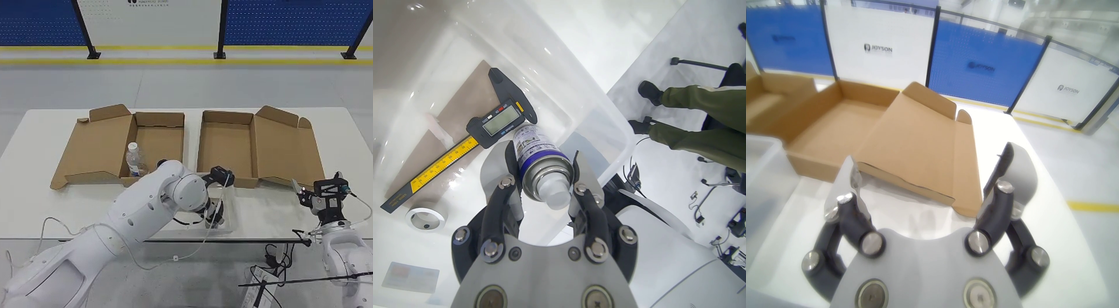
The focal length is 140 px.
[request] I want to know how far the spray can near (541, 157) is from the camera.
A. 10.8 centimeters
B. 6.4 centimeters
C. 3.8 centimeters
[reply] A
[request] Say which is more distant from the camera: the small card near (411, 277) or the point at (501, 224).
A. the small card near (411, 277)
B. the point at (501, 224)
[reply] A
[request] Camera-to-point at (549, 46) range?
A. 33.6 centimeters
B. 15.4 centimeters
[reply] B
[request] What's the z-distance of the point at (617, 212) from the camera?
A. 42.7 centimeters
B. 69.4 centimeters
[reply] A
